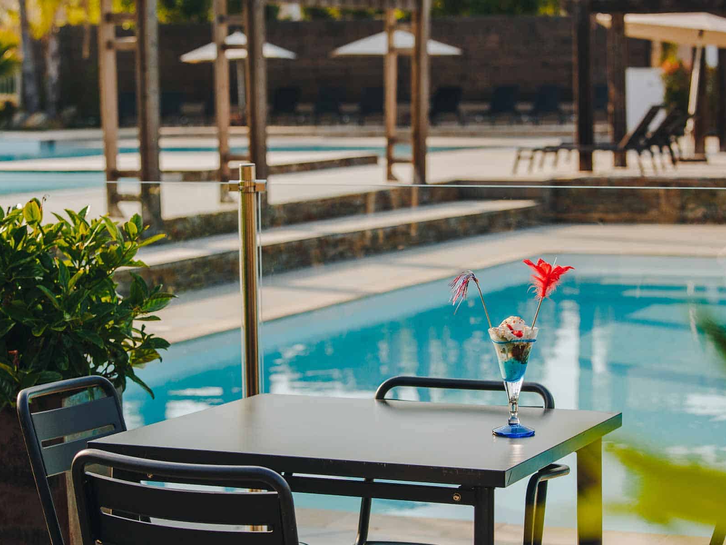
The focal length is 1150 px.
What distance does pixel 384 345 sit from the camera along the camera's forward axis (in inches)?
143

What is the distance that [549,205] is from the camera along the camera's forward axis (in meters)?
3.53

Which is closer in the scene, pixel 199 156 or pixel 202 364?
pixel 202 364

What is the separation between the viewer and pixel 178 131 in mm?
23426

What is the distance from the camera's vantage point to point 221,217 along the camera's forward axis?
4.00 m

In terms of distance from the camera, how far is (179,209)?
13.3ft

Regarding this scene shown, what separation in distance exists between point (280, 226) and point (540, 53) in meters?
21.7

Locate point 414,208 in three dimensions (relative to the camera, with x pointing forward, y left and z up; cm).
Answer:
(380, -17, 21)

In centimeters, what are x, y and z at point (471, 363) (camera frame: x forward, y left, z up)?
(353, -33, -28)

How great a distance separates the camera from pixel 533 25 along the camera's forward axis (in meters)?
24.6

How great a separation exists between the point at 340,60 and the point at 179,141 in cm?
560

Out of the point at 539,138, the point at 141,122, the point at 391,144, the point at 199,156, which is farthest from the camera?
the point at 539,138

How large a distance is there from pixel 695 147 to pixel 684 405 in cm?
1204

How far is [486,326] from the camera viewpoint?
11.5ft

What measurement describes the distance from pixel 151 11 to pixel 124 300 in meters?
6.32

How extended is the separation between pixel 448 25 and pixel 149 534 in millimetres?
23998

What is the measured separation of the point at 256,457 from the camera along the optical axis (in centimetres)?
217

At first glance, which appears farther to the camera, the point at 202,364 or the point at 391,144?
the point at 391,144

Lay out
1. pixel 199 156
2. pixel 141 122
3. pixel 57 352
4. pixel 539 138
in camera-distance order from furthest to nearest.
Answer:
pixel 539 138 > pixel 199 156 > pixel 141 122 > pixel 57 352

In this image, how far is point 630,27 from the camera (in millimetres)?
14212

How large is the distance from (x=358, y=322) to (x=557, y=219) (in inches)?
28.9

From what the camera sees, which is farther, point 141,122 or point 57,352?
point 141,122

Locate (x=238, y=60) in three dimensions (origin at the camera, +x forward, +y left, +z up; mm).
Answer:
(23437, 2530, 4324)
